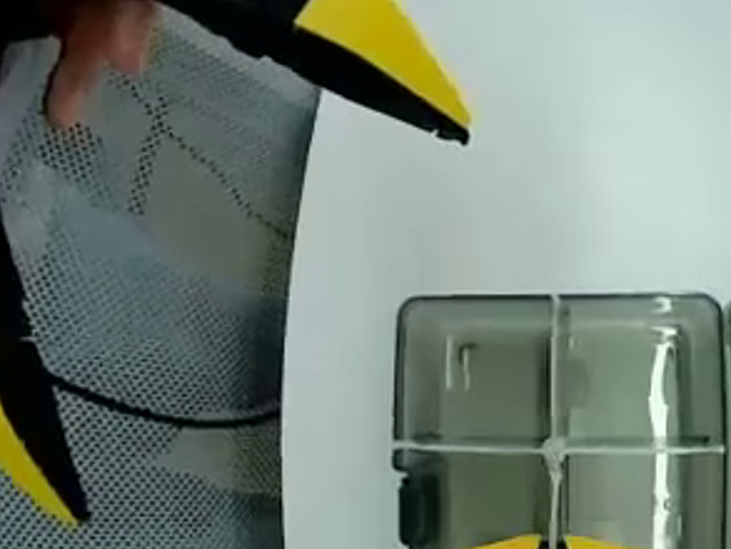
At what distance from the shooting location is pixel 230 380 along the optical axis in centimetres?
27.5

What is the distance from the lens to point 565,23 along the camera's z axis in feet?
0.833

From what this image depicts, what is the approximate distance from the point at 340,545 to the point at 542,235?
0.174 metres

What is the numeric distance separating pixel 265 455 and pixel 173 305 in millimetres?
93

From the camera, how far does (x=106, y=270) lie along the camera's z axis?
0.238 metres

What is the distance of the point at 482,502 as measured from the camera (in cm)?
20.4

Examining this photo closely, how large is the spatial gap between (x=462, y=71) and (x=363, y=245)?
0.357 feet

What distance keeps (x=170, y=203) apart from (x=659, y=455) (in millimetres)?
258

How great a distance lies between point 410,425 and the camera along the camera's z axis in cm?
18.5

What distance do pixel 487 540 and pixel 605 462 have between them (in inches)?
2.38

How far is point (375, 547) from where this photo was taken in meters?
0.220

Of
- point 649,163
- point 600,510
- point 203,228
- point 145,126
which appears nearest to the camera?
point 600,510

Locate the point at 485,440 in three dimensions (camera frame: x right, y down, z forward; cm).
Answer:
(4.9, 7.0, 21.0)

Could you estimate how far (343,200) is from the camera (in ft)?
0.902

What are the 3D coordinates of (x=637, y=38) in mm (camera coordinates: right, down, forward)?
(136, -131, 234)

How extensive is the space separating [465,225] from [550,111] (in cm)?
7.3

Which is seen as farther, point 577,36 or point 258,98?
point 258,98

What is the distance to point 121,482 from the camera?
0.231 metres

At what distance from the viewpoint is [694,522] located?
0.525 feet

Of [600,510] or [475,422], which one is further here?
[475,422]

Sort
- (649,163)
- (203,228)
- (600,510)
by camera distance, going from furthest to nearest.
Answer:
1. (203,228)
2. (649,163)
3. (600,510)

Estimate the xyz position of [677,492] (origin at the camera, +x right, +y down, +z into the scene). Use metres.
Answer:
(0.121, 0.090, 0.171)

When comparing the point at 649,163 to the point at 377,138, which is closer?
the point at 649,163
